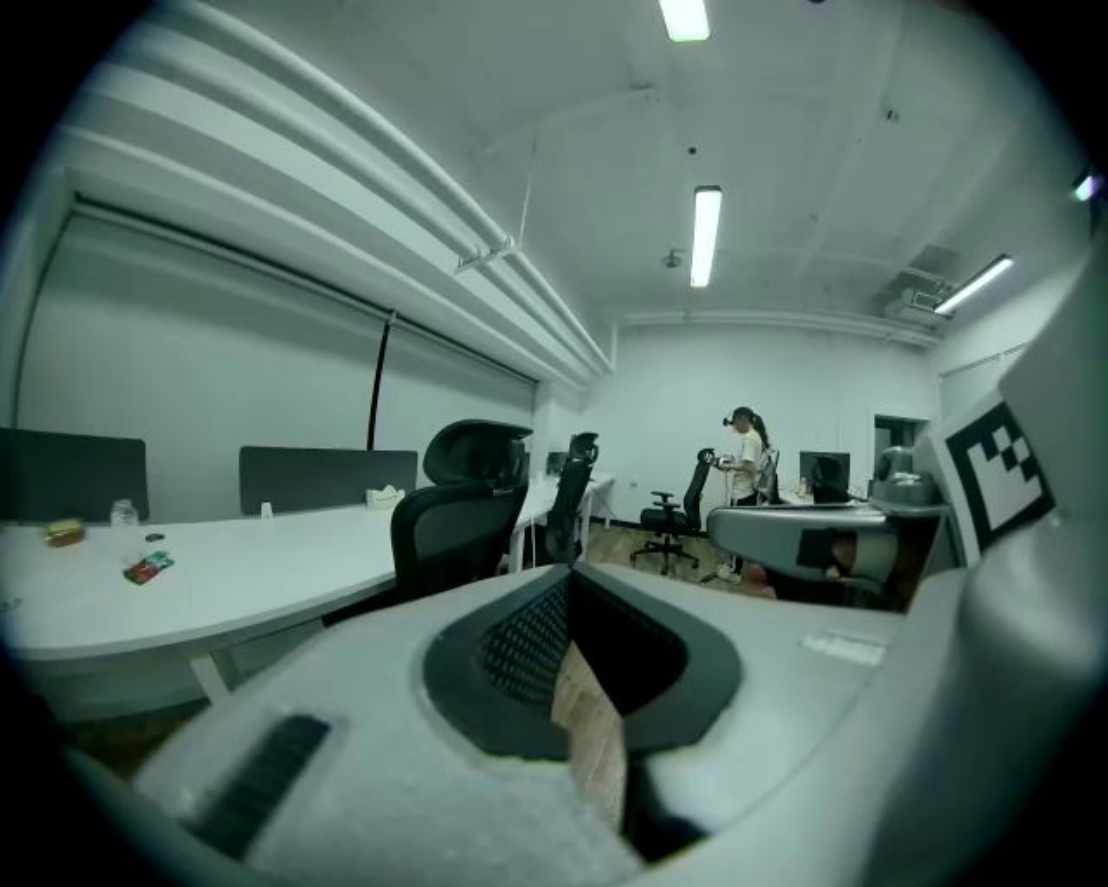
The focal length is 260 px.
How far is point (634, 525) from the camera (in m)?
3.096
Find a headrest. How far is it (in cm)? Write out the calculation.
Location: (471, 447)
Endpoints: (427, 451), (524, 454)
Apparent size = √((524 − 427)² + (454 − 451)²) = 97 px
Physical size ≈ 22.4 cm
Distance = focal length × physical size / apparent size = 260 × 22.4 / 97 = 60.0 cm
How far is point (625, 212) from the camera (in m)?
1.775
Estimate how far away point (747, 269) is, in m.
2.068
